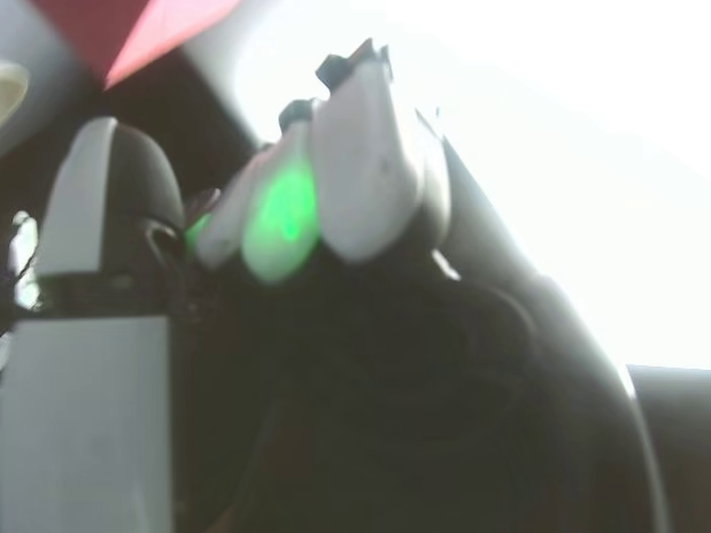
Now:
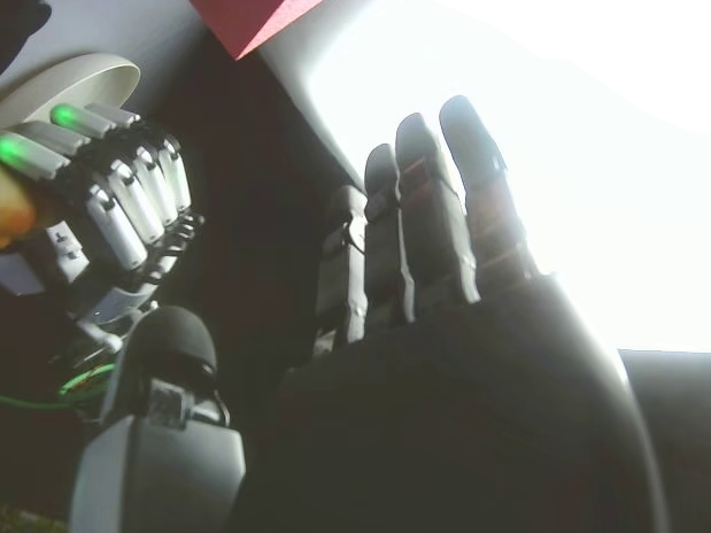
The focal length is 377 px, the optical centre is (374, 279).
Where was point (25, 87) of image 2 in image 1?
out of view
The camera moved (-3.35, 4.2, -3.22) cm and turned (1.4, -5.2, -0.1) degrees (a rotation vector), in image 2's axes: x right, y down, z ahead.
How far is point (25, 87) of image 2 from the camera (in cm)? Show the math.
Match in image 1: out of view, so can't triangulate
Depth ≈ 28.1 cm
